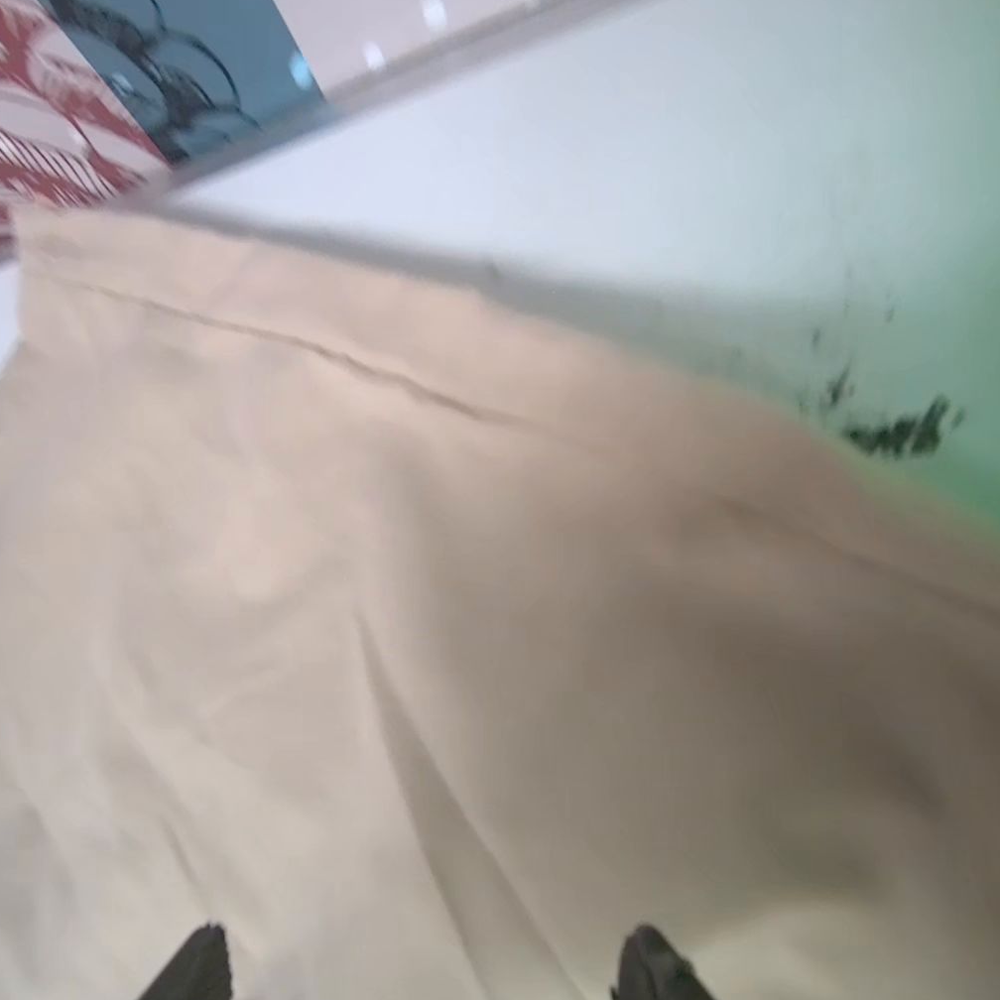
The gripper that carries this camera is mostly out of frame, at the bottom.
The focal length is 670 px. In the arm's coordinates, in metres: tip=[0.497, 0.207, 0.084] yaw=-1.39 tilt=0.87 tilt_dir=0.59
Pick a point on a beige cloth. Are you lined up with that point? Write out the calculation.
Beige cloth: at (406, 640)
Spot straight below the gripper: (546, 899)
Gap right in the picture ≈ -0.035 m
Gap up in the picture ≈ 0.060 m
Picture right, in the arm's axes = (cos(yaw), sin(yaw)) = (cos(-1.39), sin(-1.39)) = (0.180, -0.984)
Picture up, in the arm's axes = (-sin(yaw), cos(yaw)) = (0.984, 0.180)
Move = gap right · picture right + gap up · picture up = -0.035 · (0.180, -0.984) + 0.060 · (0.984, 0.180) = (0.053, 0.045) m
Target = tip + move = (0.497, 0.207) + (0.053, 0.045) = (0.550, 0.252) m
Distance to move = √(0.053² + 0.045²) = 0.070 m
Lined up (within 0.02 m)? 0.070 ≥ 0.02, so no
